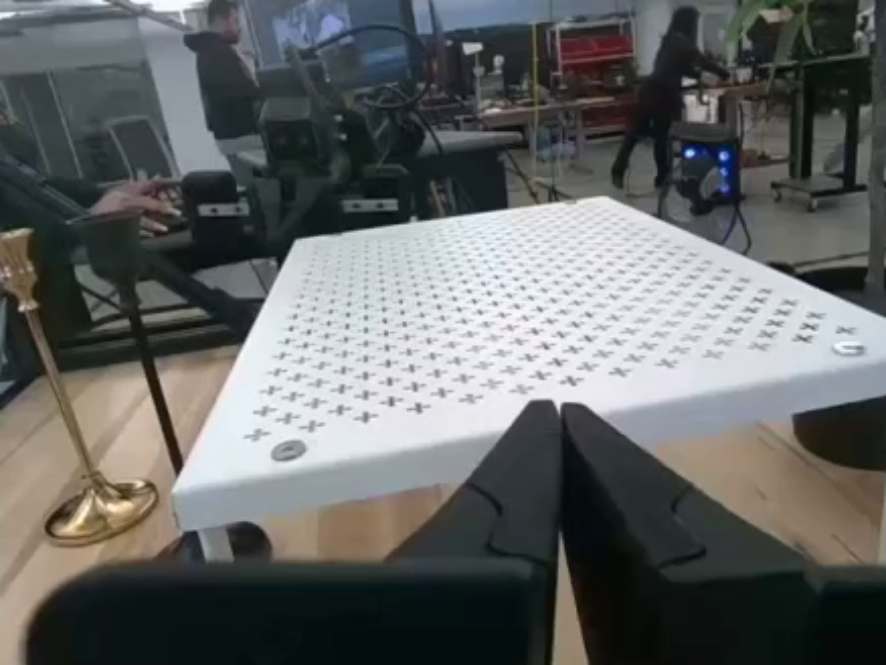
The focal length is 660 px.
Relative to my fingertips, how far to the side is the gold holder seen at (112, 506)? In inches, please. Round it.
Best guess: 10 inches left.

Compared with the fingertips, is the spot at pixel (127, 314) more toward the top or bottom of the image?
The spot at pixel (127, 314) is closer to the top edge than the fingertips.

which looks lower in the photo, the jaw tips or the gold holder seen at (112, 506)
In the photo, the gold holder seen at (112, 506) appears lower than the jaw tips.

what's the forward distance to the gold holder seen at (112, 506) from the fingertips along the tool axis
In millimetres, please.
260 millimetres ahead.

